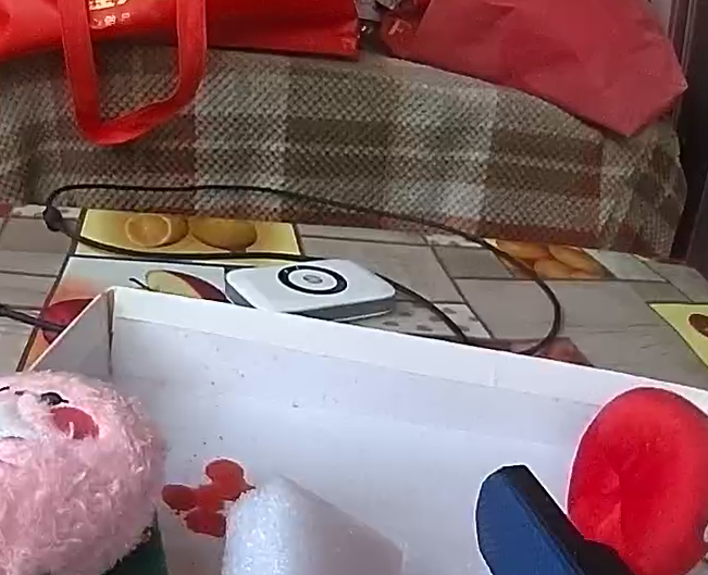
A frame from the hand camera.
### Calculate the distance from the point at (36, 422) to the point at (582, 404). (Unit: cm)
23.9

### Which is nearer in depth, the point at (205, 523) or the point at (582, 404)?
point at (205, 523)

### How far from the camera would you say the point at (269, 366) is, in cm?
28.0

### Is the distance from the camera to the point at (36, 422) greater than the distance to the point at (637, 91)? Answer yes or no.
no

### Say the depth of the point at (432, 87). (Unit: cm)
61.3

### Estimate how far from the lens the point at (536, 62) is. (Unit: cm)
60.8

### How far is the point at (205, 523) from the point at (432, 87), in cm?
49.6

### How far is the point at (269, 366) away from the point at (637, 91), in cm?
50.1

